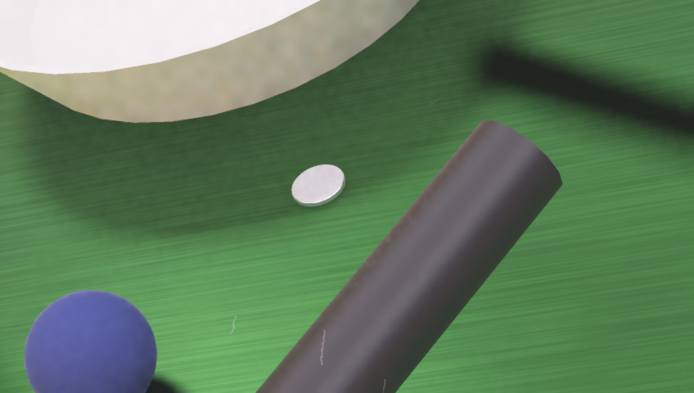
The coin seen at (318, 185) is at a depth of 0.502 meters.
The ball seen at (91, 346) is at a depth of 0.428 meters.
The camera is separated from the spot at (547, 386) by 0.412 meters.
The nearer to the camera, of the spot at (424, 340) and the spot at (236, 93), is the spot at (424, 340).
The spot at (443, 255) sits 0.292 meters from the camera.
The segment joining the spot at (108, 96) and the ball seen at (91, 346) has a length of 0.137 meters.
